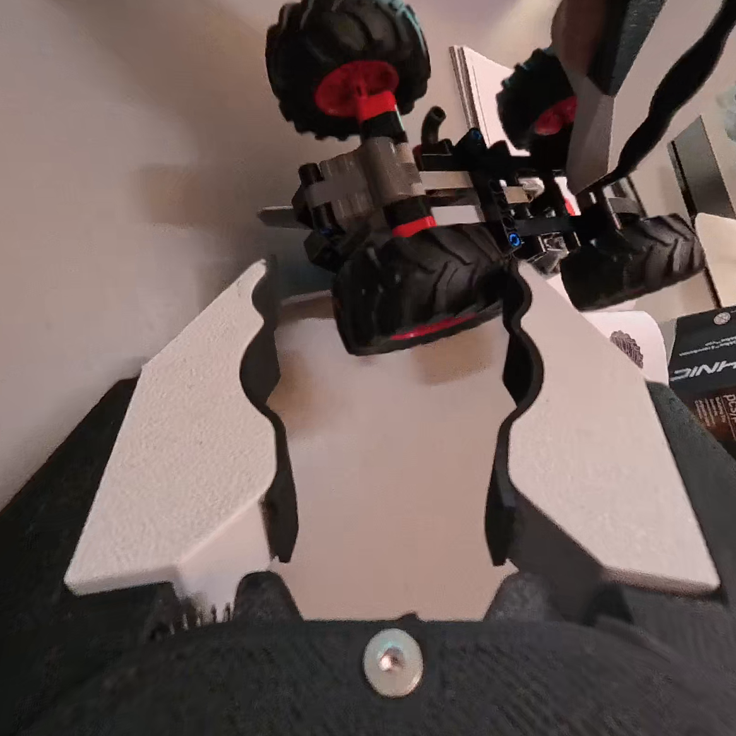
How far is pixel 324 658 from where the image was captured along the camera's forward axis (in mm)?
54

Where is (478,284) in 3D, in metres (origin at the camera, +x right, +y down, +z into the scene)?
(0.032, -0.025, 0.140)

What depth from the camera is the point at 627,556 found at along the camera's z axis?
65 millimetres

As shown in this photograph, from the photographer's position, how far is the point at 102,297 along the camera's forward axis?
192 millimetres

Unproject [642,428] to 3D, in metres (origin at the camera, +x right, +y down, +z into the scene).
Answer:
(0.044, 0.009, 0.080)

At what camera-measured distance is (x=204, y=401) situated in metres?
0.087

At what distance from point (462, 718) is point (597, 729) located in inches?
0.47

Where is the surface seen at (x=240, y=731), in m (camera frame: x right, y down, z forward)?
(-0.011, 0.031, 0.050)

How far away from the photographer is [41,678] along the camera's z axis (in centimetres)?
5.8

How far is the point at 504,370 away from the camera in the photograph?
0.111m

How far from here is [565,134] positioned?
21.3cm

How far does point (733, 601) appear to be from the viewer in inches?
2.38

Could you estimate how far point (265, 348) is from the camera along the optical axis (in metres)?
0.107
